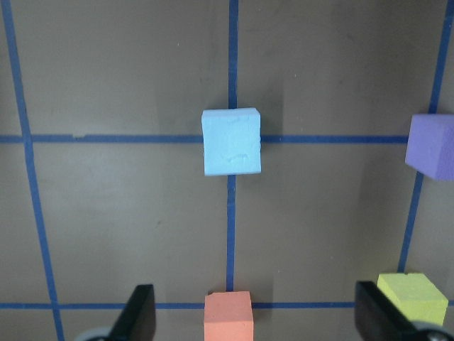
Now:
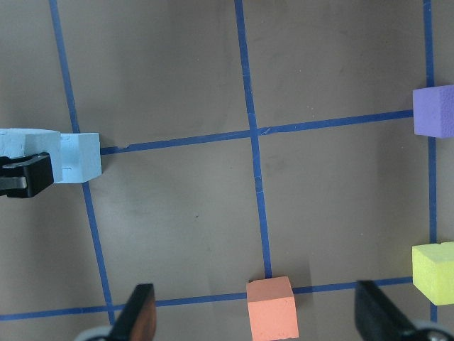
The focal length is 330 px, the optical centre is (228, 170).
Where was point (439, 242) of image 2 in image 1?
[406, 272]
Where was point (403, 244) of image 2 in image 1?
[371, 270]
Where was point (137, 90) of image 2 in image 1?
[100, 72]
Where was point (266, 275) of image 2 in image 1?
[227, 289]
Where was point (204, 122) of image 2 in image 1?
[178, 120]
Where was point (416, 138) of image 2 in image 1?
[405, 168]
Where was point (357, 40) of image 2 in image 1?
[364, 51]
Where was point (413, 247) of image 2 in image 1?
[380, 276]
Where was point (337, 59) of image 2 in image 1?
[338, 68]
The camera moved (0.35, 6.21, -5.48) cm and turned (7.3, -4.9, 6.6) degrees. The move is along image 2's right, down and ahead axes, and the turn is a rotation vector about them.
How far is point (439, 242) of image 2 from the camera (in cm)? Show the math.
Same point in image 1: (406, 272)
Lens distortion: small
With the camera's turn undone = (406, 272) rotated by (-7.3, 4.9, -6.6) degrees = (468, 302)
Disparity in y = 302 - 242 = 60 px
Pixels from centre = 302 - 170 = 132 px
Depth = (focal length * move down - pixels from centre * move ahead) / disparity = (330 * 6.21 - 132 * (-5.48)) / 60 = (2049.3 - (-723.36)) / 60 = 2772.66 / 60 = 46.2 cm
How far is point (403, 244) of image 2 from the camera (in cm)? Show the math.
Same point in image 1: (371, 270)
Lens distortion: small
With the camera's turn undone = (371, 270) rotated by (-7.3, 4.9, -6.6) degrees = (428, 303)
Disparity in y = 303 - 244 = 59 px
Pixels from centre = 303 - 170 = 133 px
Depth = (focal length * move down - pixels from centre * move ahead) / disparity = (330 * 6.21 - 133 * (-5.48)) / 59 = (2049.3 - (-728.84)) / 59 = 2778.14 / 59 = 47.1 cm
